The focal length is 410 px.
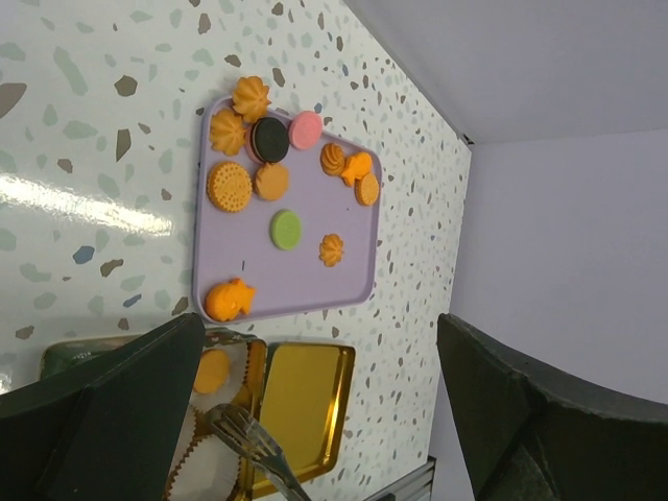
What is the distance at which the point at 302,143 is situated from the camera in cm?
46.3

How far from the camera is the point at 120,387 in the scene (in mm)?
91

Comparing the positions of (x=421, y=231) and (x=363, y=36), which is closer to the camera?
(x=363, y=36)

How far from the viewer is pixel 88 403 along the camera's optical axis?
3.11 inches

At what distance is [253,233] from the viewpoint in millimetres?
429

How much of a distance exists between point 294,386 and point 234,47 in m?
0.386

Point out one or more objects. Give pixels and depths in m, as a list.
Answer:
- lavender tray (303,277): 0.499 m

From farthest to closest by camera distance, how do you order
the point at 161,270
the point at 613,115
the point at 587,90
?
the point at 613,115 > the point at 587,90 > the point at 161,270

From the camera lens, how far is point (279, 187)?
17.03 inches

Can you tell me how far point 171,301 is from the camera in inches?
14.29

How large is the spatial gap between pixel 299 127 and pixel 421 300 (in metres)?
0.456

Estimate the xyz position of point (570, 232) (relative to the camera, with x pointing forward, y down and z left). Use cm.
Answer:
(82.9, -4.4, -47.1)

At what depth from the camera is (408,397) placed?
779mm

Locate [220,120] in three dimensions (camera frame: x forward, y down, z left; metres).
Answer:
(0.377, -0.124, 0.112)

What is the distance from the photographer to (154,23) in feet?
1.083

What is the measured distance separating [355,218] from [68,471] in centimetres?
51.6

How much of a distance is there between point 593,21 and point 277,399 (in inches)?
24.21

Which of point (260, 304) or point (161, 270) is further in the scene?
point (260, 304)
